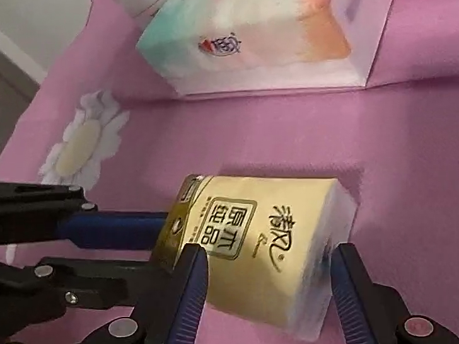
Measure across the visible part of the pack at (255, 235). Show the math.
Actual size ≈ 5.0 cm
Edge pixels: (230, 314), (274, 177)
Size in the image = √((274 − 230)² + (314 − 177)²) = 144 px
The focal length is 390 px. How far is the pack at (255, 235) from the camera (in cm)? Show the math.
Distance from the camera = focal length × actual size / size in the image = 390 × 5.0 / 144 = 13.5 cm
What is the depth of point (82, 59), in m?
0.460
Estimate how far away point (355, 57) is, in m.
0.160
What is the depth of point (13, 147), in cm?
45.4
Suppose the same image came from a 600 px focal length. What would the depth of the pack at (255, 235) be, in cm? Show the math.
Distance from the camera = focal length × actual size / size in the image = 600 × 5.0 / 144 = 20.8 cm
